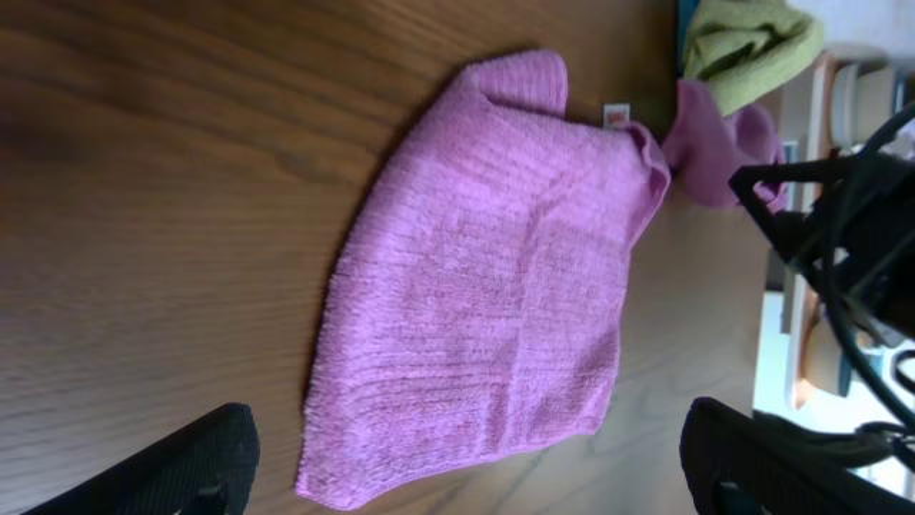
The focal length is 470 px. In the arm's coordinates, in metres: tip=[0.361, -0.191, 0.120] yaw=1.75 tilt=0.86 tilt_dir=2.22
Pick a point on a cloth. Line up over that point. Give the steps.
Cloth: at (468, 356)
Spot straight below the gripper: (226, 317)
Offset right in the picture ~ 0.136 m
Offset up in the picture ~ -0.046 m
Picture right, in the arm's axes = (cos(yaw), sin(yaw)) = (cos(1.75), sin(1.75)) = (-0.178, 0.984)
Picture up, in the arm's axes = (-sin(yaw), cos(yaw)) = (-0.984, -0.178)
Move = offset right * picture right + offset up * picture up = 0.136 * (-0.178, 0.984) + (-0.046) * (-0.984, -0.178) = (0.021, 0.142) m
Goal = tip + move = (0.361, -0.191) + (0.021, 0.142) = (0.382, -0.049) m
Length of the move = sqrt(0.021**2 + 0.142**2) = 0.144 m
Lined up already (within 0.02 m)? 0.144 >= 0.02, so no
